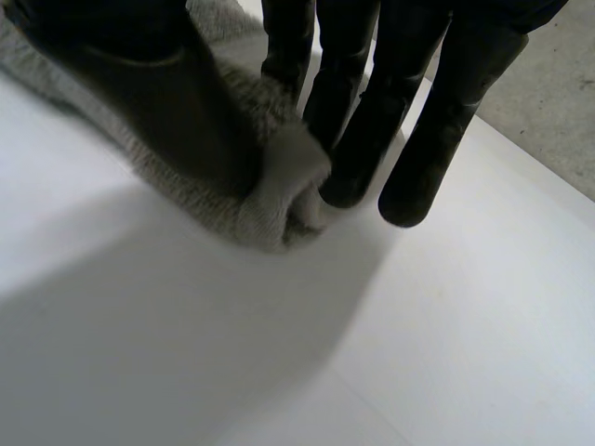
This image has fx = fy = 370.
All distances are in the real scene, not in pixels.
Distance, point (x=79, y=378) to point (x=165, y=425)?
22 mm
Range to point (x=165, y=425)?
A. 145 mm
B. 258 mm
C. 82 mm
C.
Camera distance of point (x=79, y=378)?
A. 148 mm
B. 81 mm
B.
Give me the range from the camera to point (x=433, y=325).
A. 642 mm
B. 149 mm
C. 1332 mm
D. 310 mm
B.
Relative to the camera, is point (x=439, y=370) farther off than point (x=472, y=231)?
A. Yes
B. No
B.
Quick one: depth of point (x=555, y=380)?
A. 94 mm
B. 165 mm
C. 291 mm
B.
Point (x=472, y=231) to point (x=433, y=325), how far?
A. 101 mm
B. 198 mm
A.
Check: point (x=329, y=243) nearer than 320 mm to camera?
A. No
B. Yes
B.
